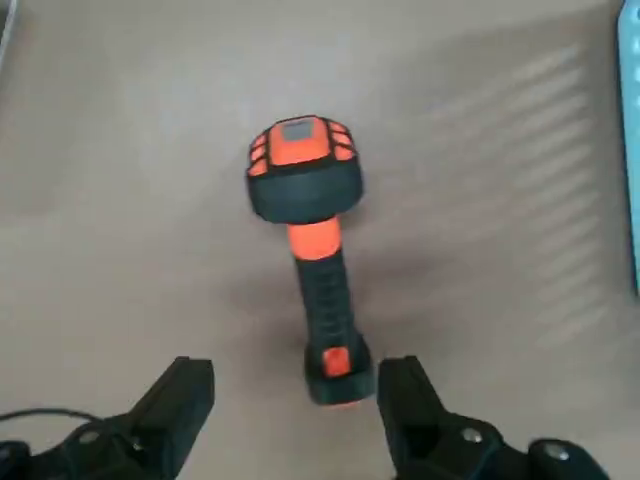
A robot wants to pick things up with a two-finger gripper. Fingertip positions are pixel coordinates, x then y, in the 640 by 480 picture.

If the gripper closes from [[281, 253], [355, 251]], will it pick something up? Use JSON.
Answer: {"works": true}

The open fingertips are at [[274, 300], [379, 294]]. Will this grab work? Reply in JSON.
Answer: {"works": true}

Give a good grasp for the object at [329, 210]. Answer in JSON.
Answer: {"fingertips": [[281, 269], [359, 258]]}

